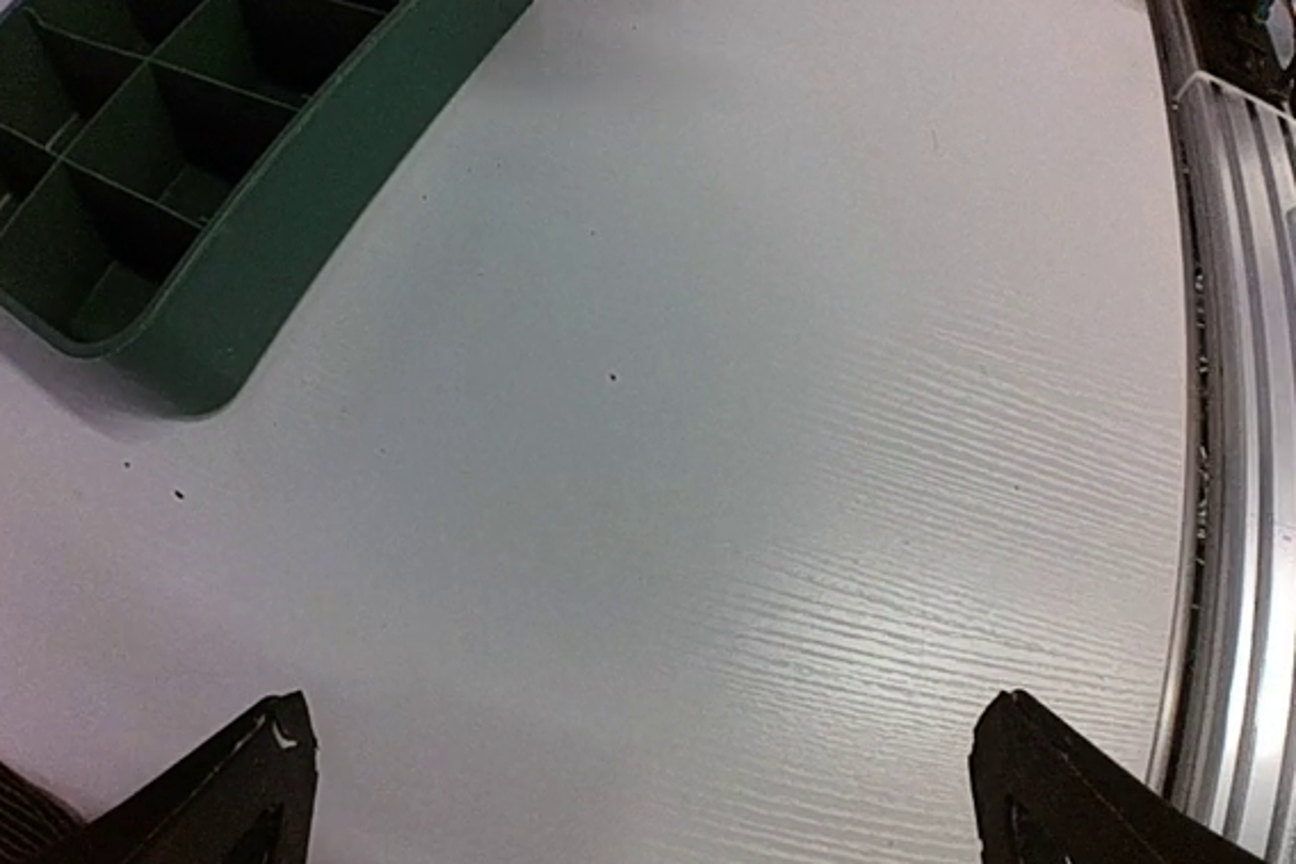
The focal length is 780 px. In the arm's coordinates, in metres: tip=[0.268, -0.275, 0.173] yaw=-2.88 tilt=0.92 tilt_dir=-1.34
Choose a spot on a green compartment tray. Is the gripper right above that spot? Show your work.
Green compartment tray: at (176, 121)
Spot straight below the gripper: (628, 737)
Offset right in the image ≈ -0.213 m
Offset up in the image ≈ 0.238 m
Image right, in the arm's axes = (cos(yaw), sin(yaw)) = (cos(-2.88), sin(-2.88)) = (-0.966, -0.259)
Image up, in the arm's axes = (-sin(yaw), cos(yaw)) = (0.259, -0.966)
Move = offset right × image right + offset up × image up = -0.213 × (-0.966, -0.259) + 0.238 × (0.259, -0.966) = (0.267, -0.175) m
Goal = tip + move = (0.268, -0.275) + (0.267, -0.175) = (0.535, -0.450) m
Distance to move = √(0.267² + (-0.175)²) = 0.319 m
Lined up (within 0.02 m)? 0.319 ≥ 0.02, so no
